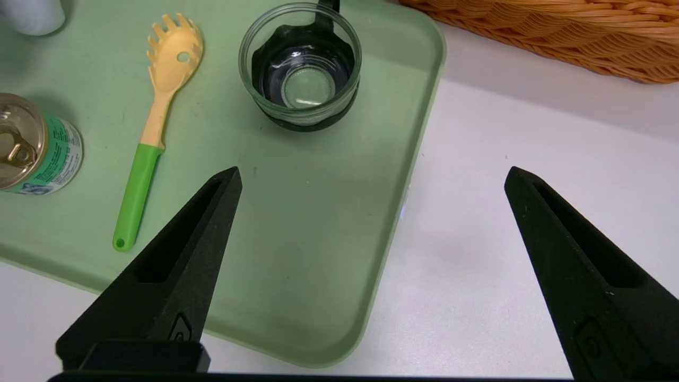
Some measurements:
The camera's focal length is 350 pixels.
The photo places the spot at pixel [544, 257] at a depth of 9.1 cm.
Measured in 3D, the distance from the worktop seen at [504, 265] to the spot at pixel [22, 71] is 39.4 cm.
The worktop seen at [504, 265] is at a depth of 24.3 cm.
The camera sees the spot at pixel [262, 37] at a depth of 22.4 cm.
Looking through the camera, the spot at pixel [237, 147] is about 25.6 cm away.
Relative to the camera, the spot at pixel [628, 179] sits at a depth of 25.3 cm.
